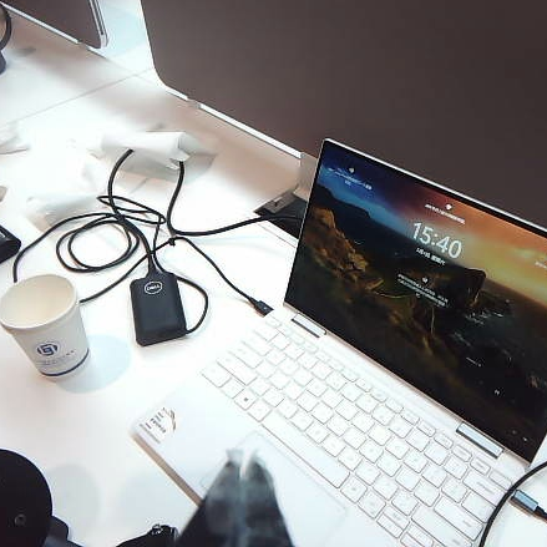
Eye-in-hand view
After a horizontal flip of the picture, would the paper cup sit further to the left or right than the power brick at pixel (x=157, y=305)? right
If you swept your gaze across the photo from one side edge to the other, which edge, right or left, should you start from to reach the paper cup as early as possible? left
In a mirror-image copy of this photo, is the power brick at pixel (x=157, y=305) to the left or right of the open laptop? right
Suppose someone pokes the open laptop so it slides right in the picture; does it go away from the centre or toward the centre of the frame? away from the centre
